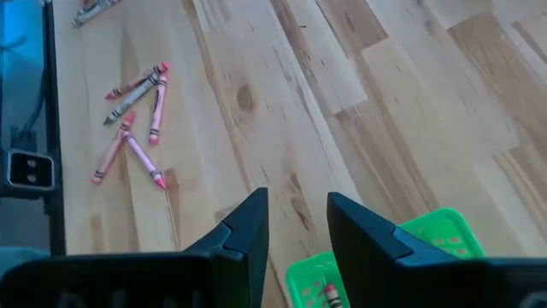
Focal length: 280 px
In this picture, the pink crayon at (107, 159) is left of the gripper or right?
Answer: Left.
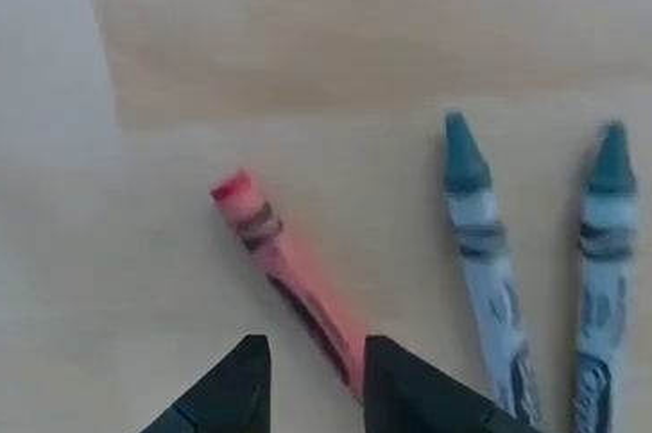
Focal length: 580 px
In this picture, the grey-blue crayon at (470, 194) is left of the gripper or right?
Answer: Right.
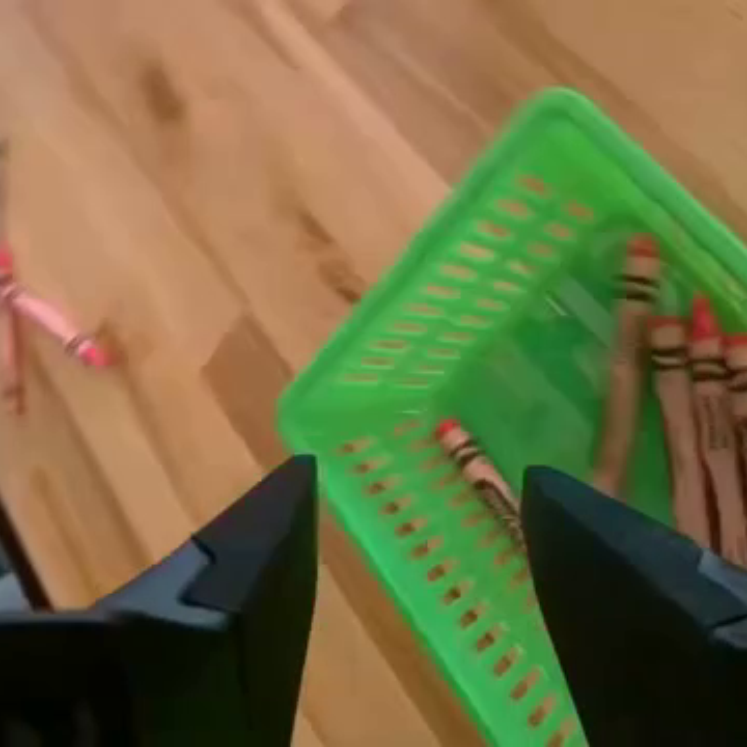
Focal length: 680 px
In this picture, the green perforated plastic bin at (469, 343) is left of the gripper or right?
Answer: Right.
